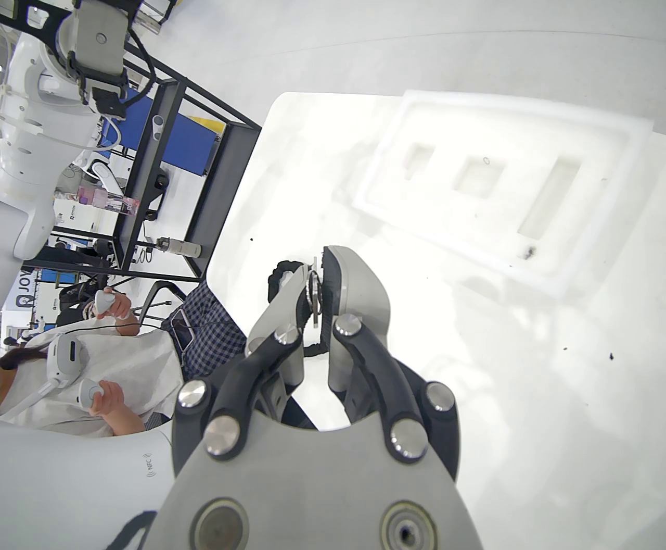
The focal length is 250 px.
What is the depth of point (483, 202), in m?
0.309
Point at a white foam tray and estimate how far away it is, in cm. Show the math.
Location: (514, 184)
Opposite edges: (462, 255), (532, 99)
Size in the image = √((532 − 462)² + (255 − 99)²) = 171 px
Real size ≈ 20.4 cm
Distance = focal length × real size / size in the image = 250 × 20.4 / 171 = 29.8 cm
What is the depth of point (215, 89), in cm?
233.5
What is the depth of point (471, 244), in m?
0.307
